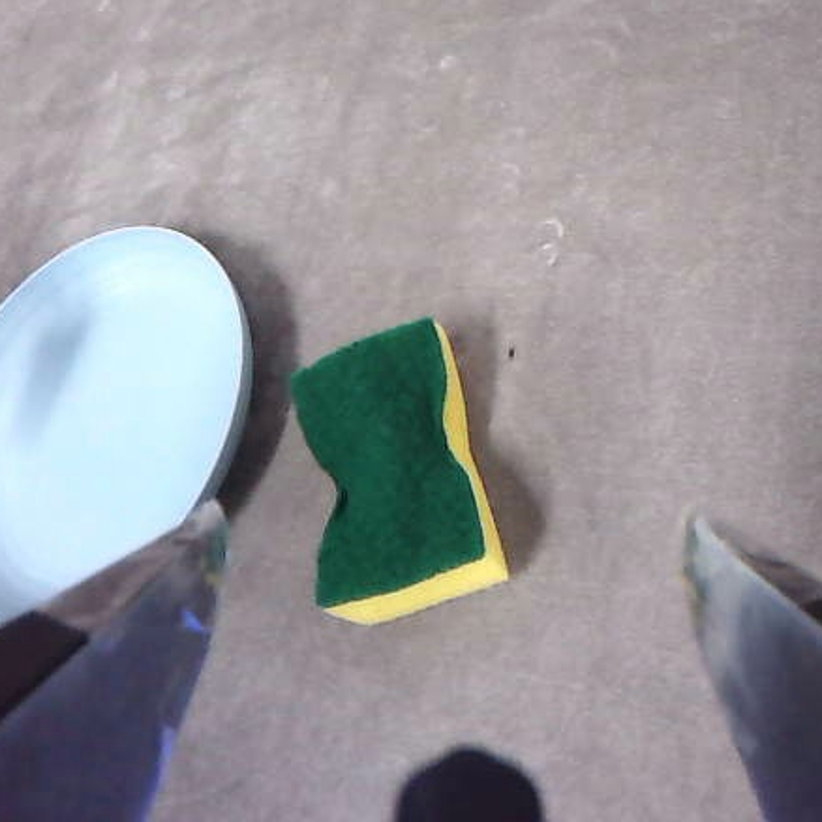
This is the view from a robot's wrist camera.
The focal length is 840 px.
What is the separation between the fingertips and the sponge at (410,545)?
The sponge at (410,545) is 0.161 m away.
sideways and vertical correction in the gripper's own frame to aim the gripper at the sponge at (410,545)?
Move the gripper 0.015 m to the left and 0.089 m down.
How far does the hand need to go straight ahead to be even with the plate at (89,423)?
0.279 m more.
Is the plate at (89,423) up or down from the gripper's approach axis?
For pointing at the plate at (89,423), the required vertical shift in the end effector's frame is down.
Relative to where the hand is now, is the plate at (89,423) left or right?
Left, as far as I can tell.
